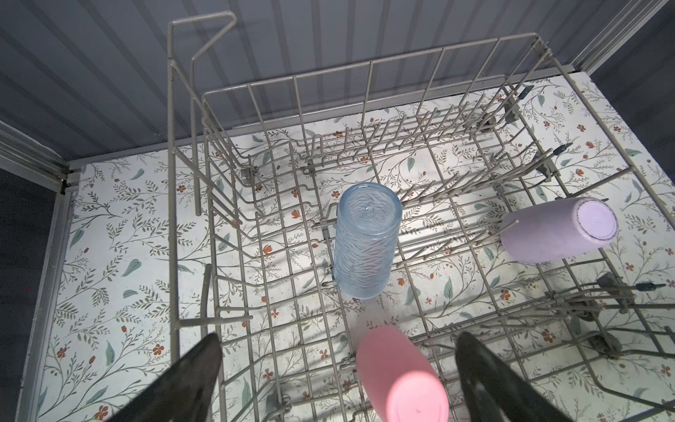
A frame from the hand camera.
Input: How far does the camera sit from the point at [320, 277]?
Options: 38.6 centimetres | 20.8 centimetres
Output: 38.6 centimetres
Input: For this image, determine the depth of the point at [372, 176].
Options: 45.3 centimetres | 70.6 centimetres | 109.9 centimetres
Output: 45.3 centimetres
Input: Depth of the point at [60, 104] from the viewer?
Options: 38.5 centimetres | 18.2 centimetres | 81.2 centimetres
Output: 38.5 centimetres
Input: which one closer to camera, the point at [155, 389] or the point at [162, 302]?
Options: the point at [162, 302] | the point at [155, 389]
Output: the point at [155, 389]
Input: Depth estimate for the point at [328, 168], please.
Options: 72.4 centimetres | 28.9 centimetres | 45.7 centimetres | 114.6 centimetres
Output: 45.7 centimetres
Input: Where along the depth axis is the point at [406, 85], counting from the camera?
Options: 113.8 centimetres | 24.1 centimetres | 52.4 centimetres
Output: 52.4 centimetres
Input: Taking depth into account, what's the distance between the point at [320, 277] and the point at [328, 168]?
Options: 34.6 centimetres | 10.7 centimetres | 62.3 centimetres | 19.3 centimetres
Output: 19.3 centimetres
